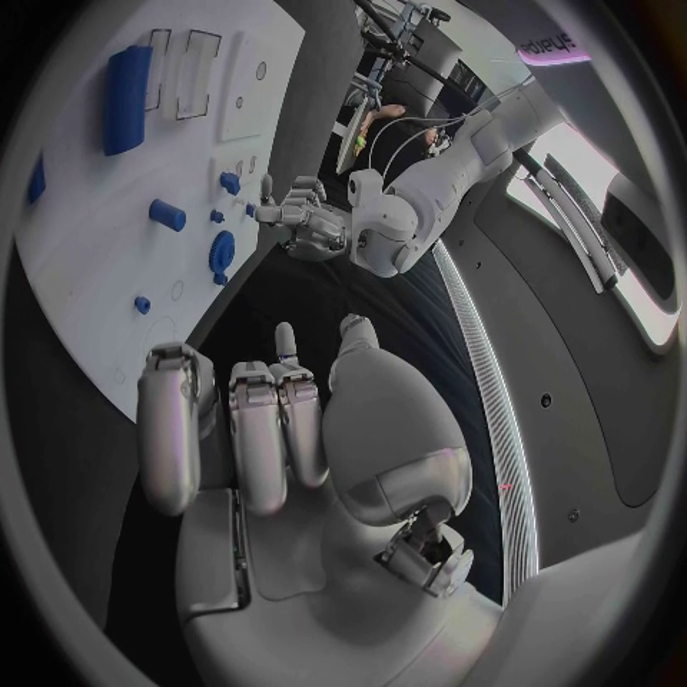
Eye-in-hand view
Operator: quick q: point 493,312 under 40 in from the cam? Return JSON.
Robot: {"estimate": false}
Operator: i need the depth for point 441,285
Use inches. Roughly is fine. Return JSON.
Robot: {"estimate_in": 84}
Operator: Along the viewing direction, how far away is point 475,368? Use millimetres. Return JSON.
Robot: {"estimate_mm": 1403}
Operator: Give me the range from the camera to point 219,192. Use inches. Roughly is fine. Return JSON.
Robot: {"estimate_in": 8}
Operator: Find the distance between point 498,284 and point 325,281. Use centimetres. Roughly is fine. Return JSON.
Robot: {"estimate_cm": 163}
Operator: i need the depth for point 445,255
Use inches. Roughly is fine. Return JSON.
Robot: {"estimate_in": 97}
